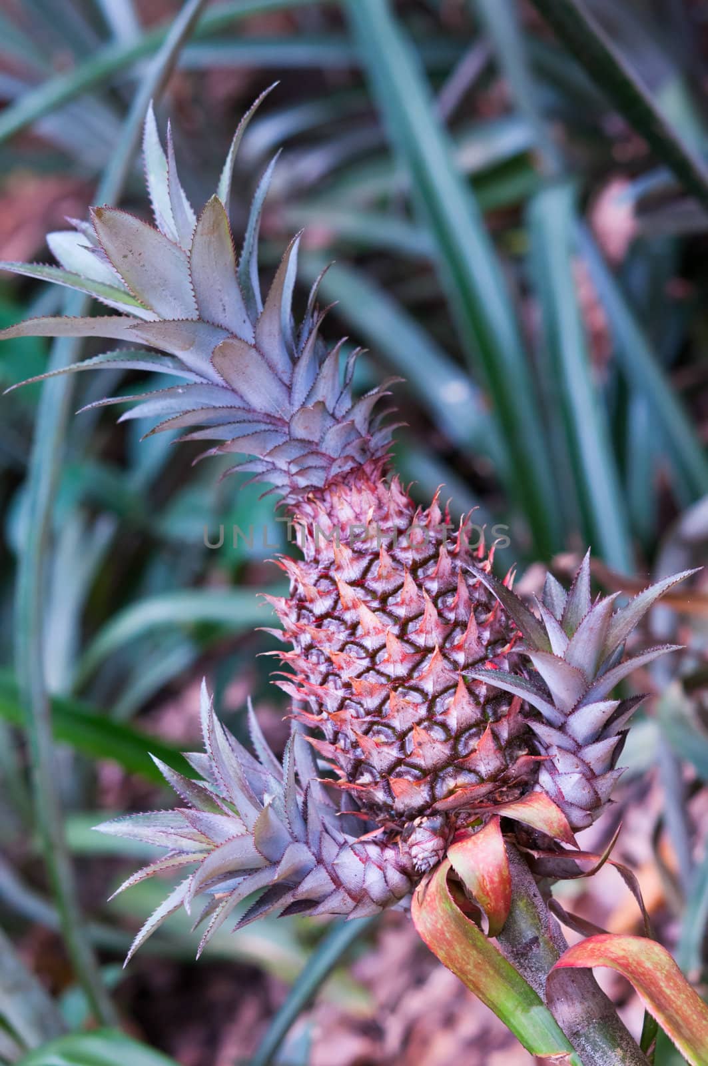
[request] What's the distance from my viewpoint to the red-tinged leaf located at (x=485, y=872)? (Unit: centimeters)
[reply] Somewhere near 43.6 centimetres.
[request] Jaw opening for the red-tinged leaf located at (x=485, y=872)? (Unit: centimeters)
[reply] That'd be about 1.9 centimetres.
